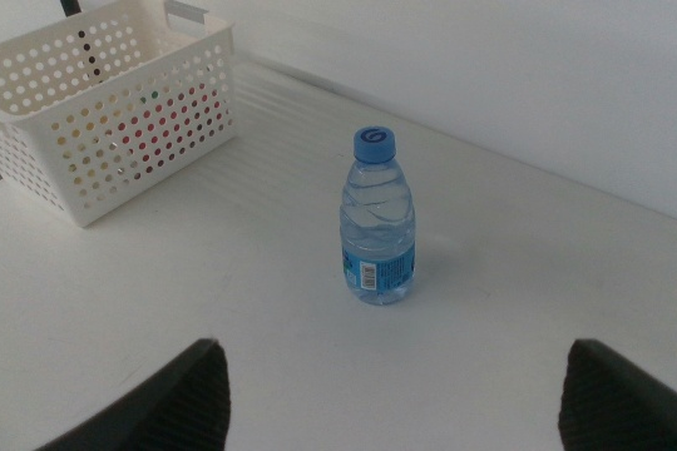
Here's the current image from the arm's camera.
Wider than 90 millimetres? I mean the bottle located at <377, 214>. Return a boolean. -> False
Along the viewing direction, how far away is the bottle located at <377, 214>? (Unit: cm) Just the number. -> 44.3
